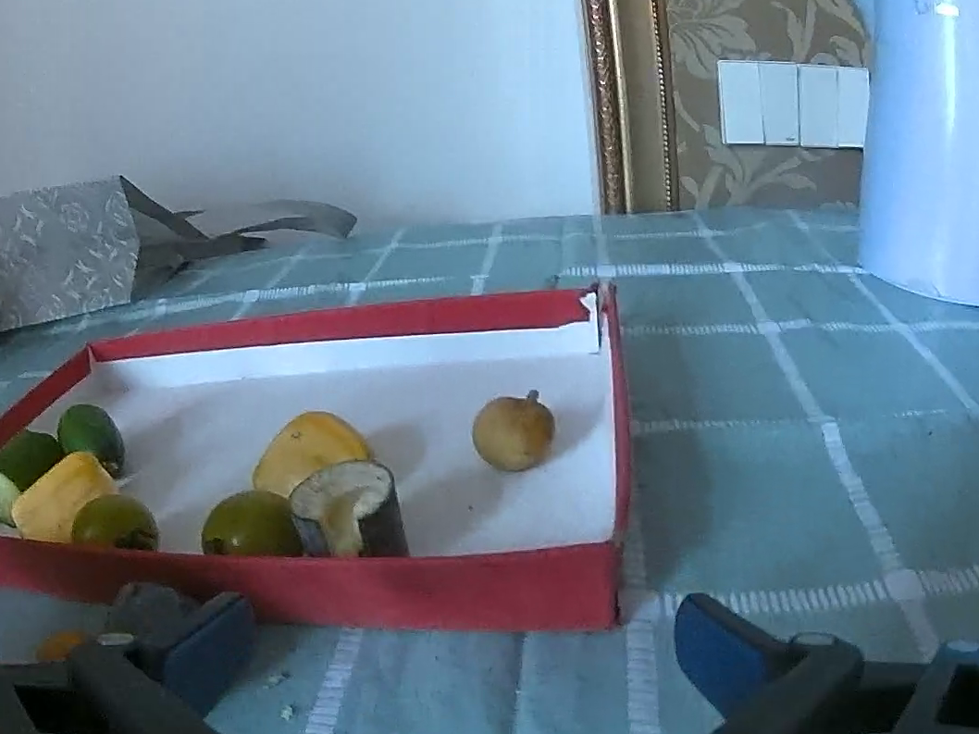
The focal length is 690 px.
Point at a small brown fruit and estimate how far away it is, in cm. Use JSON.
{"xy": [514, 434], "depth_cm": 26.0}
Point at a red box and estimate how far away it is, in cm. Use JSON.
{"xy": [393, 587], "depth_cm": 19.6}
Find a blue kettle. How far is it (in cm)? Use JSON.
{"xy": [967, 143], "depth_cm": 33.7}
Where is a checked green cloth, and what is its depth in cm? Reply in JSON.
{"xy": [902, 494], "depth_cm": 22.9}
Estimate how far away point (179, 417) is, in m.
0.355
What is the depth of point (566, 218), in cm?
62.6
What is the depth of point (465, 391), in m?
0.332
